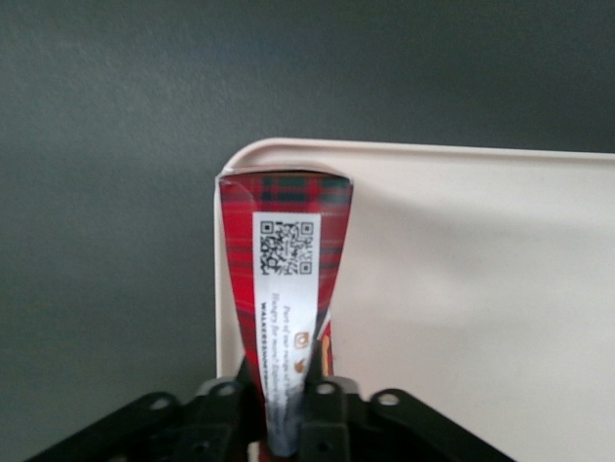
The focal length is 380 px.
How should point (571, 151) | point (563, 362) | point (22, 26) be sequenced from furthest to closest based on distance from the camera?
point (563, 362), point (571, 151), point (22, 26)

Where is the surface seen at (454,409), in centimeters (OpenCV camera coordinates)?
(9.6, 11.7, 24.4)

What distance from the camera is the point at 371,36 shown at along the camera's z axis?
0.202m

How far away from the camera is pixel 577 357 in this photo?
241 mm

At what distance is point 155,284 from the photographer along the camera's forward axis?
223mm

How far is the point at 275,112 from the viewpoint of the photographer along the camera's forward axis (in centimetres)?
20.8

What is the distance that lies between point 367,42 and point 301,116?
2.07 inches

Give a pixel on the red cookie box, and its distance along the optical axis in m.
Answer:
[284, 297], 0.113 m

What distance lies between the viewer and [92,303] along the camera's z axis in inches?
8.82

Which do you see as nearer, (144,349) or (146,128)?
(146,128)

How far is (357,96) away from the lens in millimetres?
207

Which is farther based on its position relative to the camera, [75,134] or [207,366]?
[207,366]

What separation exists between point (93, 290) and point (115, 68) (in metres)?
0.126

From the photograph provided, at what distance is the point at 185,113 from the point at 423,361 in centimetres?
20.4

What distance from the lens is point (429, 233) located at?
221mm

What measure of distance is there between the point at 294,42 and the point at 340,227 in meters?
0.132

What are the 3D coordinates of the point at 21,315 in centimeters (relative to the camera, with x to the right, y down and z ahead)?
(-17.0, 5.0, 22.4)

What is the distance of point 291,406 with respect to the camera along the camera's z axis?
117 millimetres
